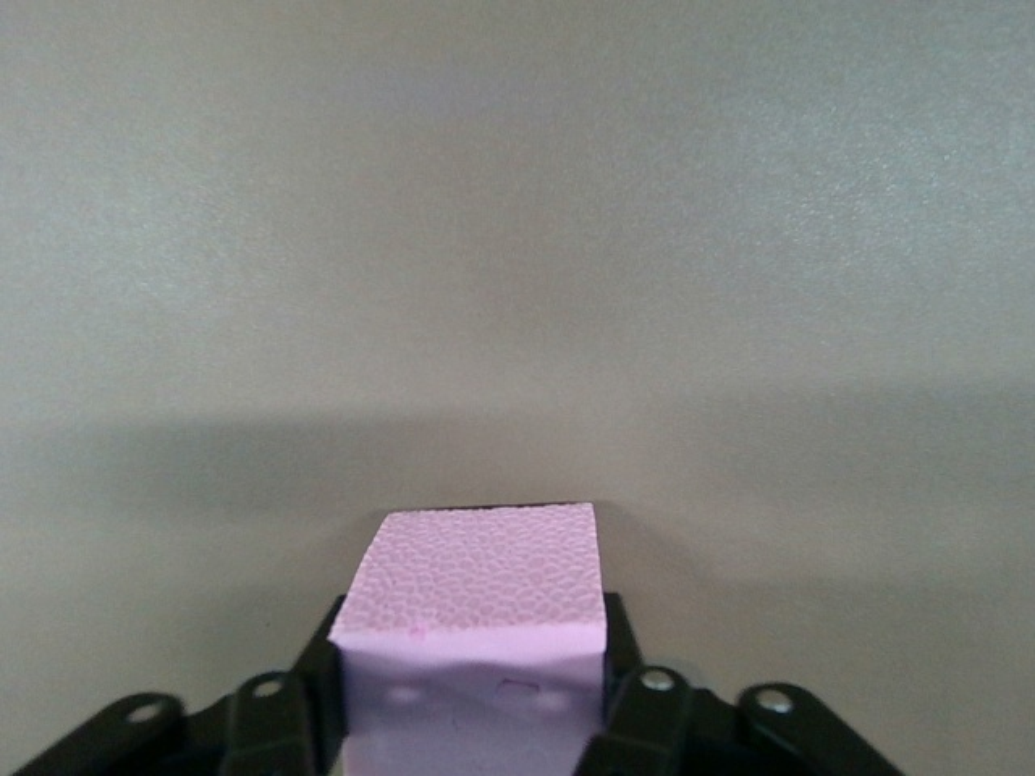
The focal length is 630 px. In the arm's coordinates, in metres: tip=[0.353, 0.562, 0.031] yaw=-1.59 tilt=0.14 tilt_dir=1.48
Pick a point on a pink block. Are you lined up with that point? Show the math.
Pink block: at (469, 631)
Where the gripper would land: (480, 618)
Error right in the image ≈ 0.006 m
Error up in the image ≈ 0.015 m (as if seen from straight overhead; perspective puts the point's pixel below the landing spot)
Image right, in the arm's axes = (cos(yaw), sin(yaw)) = (cos(-1.59), sin(-1.59)) = (-0.019, -1.000)
Image up, in the arm's axes = (-sin(yaw), cos(yaw)) = (1.000, -0.019)
Move = error right · image right + error up · image up = 0.006 · (-0.019, -1.000) + 0.015 · (1.000, -0.019) = (0.015, -0.006) m
Target = tip + move = (0.353, 0.562) + (0.015, -0.006) = (0.368, 0.556) m
Distance to move = √(0.015² + (-0.006)²) = 0.016 m
Lined up (within 0.02 m)? 0.016 < 0.02, so yes
